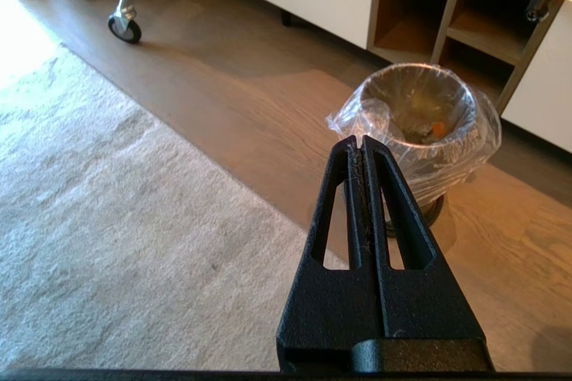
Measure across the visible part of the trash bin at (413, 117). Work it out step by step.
Real size ≈ 24.6 cm
Opposite edges: (370, 75), (471, 173)
Apparent size = √((471 − 370)² + (173 − 75)²) = 141 px
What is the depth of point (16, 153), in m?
1.00
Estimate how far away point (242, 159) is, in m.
0.99
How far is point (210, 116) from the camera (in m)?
1.08
